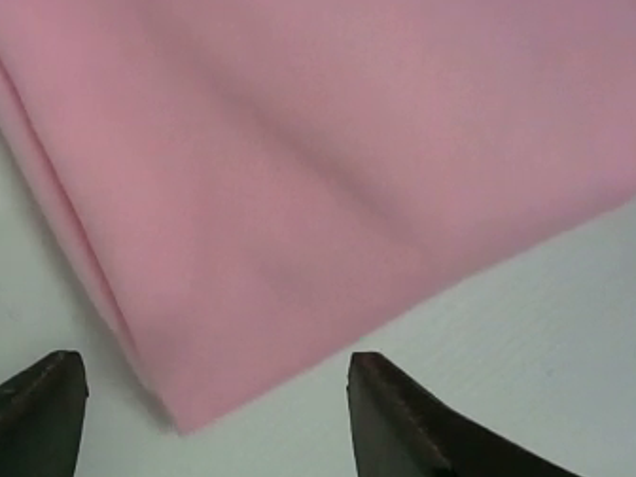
(1) How far is point (339,453) from where the picture was taken?
A: 69.1cm B: 26.9cm C: 43.1cm D: 16.8cm
Solution: B: 26.9cm
(2) How far is point (114,229) from where the picture was taken?
A: 73.2cm B: 39.0cm C: 20.7cm D: 11.0cm
Solution: C: 20.7cm
(3) How far is point (373,33) from where the picture was taken?
A: 42.3cm B: 22.1cm
Solution: B: 22.1cm
(4) How far is point (110,335) from where the picture was taken?
A: 22.0cm B: 10.3cm C: 47.0cm
Solution: A: 22.0cm
(5) How far is point (583,322) from where the picture was taken?
A: 90.6cm B: 53.2cm C: 31.2cm D: 18.3cm
Solution: C: 31.2cm
(6) How far is point (294,360) from where the picture was taken?
A: 40.7cm B: 23.8cm
Solution: B: 23.8cm
